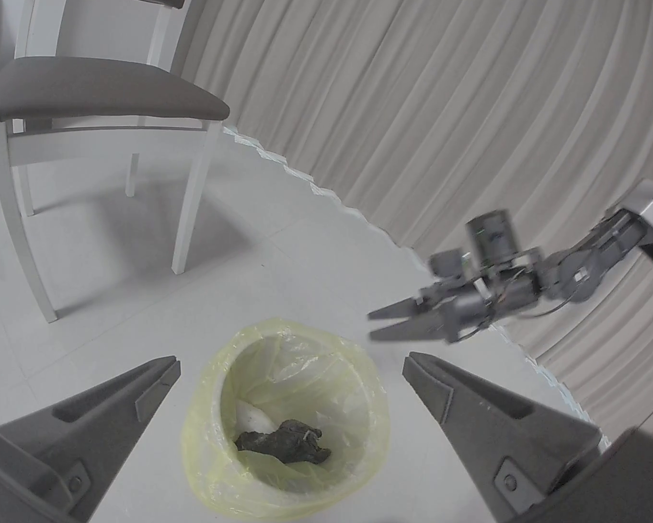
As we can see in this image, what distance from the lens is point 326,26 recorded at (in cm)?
105.6

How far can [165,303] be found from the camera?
0.515 metres

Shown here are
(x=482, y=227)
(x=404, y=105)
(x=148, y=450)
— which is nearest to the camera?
(x=482, y=227)

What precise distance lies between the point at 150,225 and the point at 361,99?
47.57 inches

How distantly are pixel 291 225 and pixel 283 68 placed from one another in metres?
1.070

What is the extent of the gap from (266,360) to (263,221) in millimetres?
713

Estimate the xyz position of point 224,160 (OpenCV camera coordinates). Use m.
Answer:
(-0.533, -0.539, 1.178)

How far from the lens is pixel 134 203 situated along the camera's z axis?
655mm

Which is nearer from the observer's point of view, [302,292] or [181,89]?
[181,89]

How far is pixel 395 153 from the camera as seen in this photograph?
4.175 ft

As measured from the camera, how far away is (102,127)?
0.212 metres

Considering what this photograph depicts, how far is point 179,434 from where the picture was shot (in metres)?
0.357

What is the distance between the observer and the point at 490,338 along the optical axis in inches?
49.82

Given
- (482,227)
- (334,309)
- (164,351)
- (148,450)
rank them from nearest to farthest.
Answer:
(482,227), (148,450), (164,351), (334,309)

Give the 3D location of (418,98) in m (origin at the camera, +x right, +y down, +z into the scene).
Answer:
(0.498, -0.815, 1.093)

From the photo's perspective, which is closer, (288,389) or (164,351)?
(288,389)

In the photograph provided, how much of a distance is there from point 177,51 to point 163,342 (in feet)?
7.442

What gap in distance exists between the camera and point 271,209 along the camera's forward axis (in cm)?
105.9

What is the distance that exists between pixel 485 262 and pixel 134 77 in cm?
60.8

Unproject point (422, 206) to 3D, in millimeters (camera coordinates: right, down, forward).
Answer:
(522, -287, 1297)

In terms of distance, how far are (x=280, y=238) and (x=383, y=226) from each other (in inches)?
28.66

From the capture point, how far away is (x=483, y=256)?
0.266 m

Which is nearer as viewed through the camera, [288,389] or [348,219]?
[288,389]
